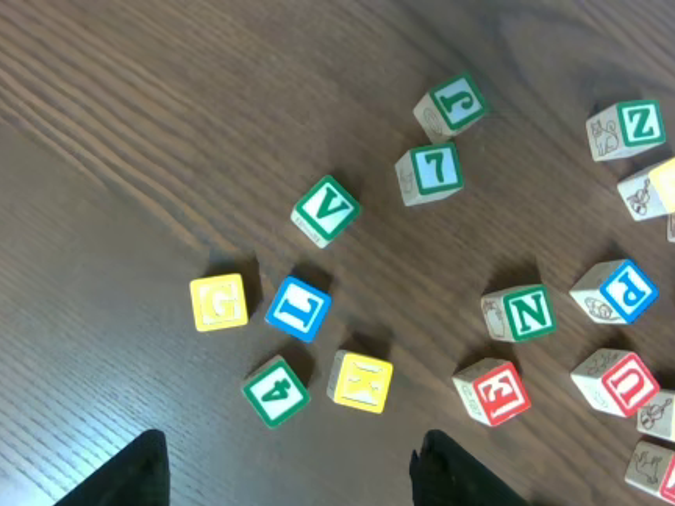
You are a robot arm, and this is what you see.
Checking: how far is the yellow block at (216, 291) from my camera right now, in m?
About 0.295 meters
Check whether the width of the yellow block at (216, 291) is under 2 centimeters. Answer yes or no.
No
